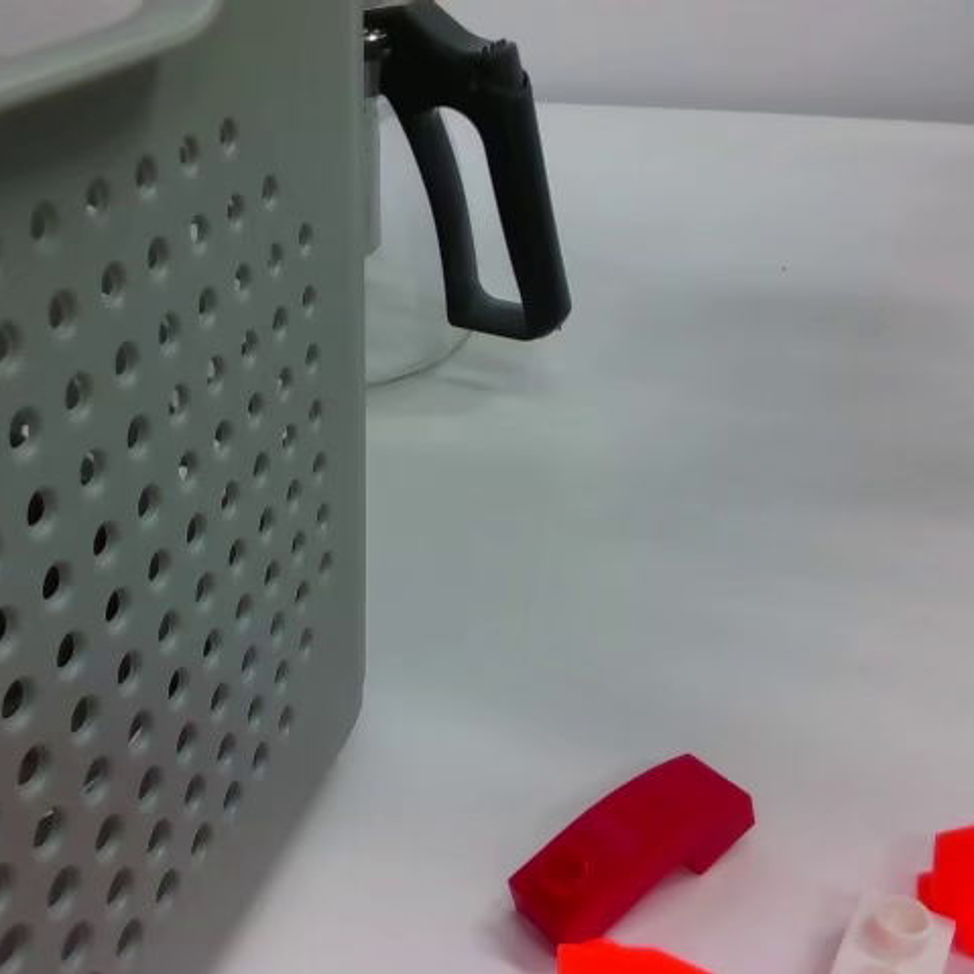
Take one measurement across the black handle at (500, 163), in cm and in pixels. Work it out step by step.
True span ≈ 3.8 cm
Edges: (426, 180), (541, 154)
Span in the image = √((541 − 426)² + (180 − 154)²) = 118 px
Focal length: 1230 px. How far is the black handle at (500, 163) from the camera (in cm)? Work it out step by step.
Depth = focal length × true span ÷ span in the image = 1230 × 3.8 ÷ 118 = 39.6 cm
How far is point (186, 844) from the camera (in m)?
0.19
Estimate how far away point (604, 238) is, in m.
0.55
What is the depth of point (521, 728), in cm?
27.4
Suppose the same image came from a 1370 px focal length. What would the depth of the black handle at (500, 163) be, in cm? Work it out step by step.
Depth = focal length × true span ÷ span in the image = 1370 × 3.8 ÷ 118 = 44.1 cm
